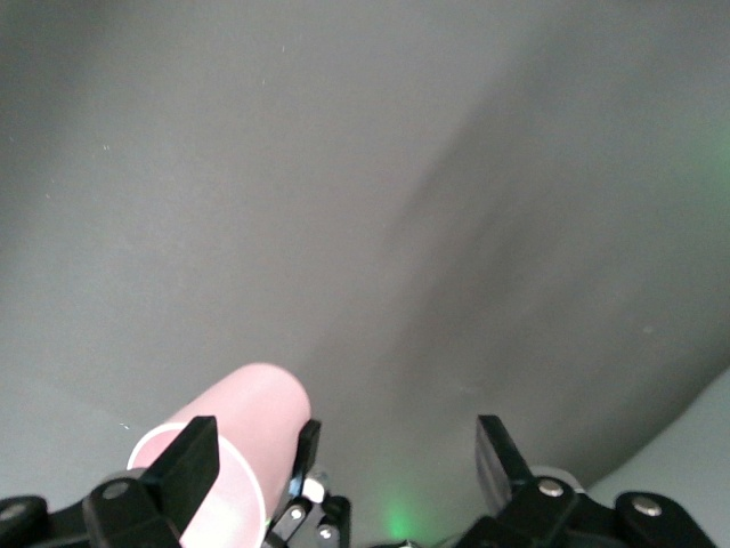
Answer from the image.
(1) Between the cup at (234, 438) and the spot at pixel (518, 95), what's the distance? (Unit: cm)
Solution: 50.3
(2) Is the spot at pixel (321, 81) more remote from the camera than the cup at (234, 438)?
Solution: Yes
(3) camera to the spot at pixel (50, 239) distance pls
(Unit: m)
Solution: 0.571
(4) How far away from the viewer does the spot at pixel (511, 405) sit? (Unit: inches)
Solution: 28.1
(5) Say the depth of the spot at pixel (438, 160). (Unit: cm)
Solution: 55.2
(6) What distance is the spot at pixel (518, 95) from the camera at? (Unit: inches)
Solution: 20.7
